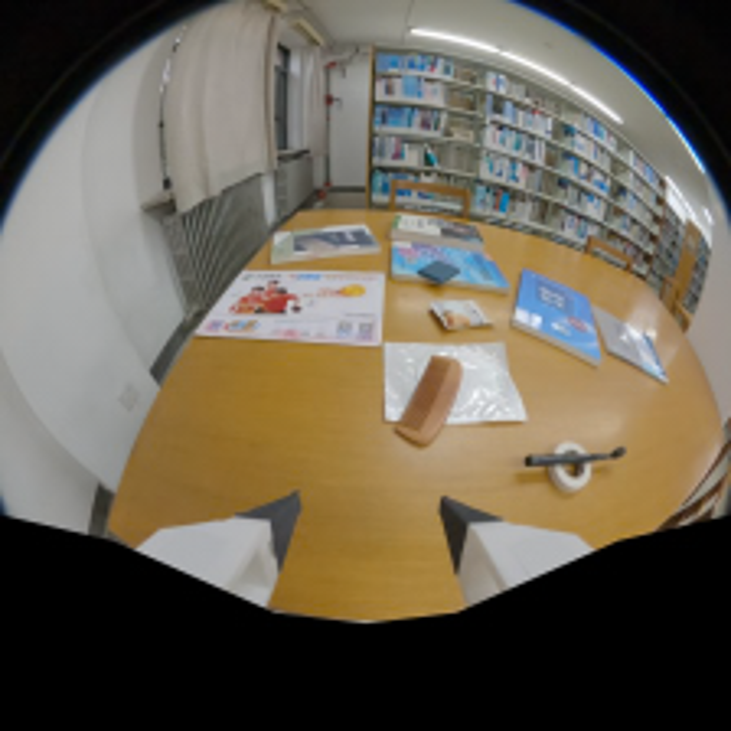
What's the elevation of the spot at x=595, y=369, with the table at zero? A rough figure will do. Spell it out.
zero millimetres
